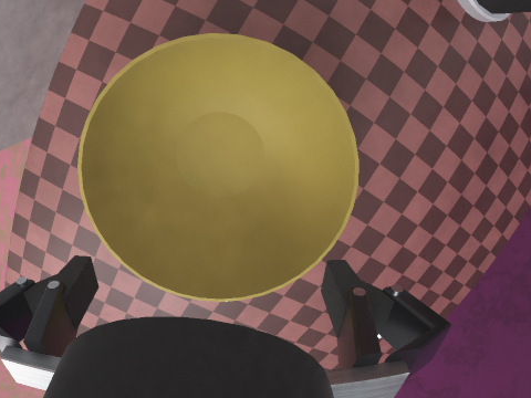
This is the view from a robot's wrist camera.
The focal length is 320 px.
how far do the fingers have to go forward to get to the bowl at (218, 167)
176 mm

How far does the surface at (32, 205) sit to either side of the jaws?
212 mm left

In the direction the gripper is pointing, how far off is the surface at (32, 205)?
178 mm

The surface at (395, 166) — how far ahead of the fingertips along the approach axis?
181 mm

Determine how far the end effector tips are from the surface at (397, 181).
257 mm

distance left right from fingers to the surface at (395, 166)?
176 mm right

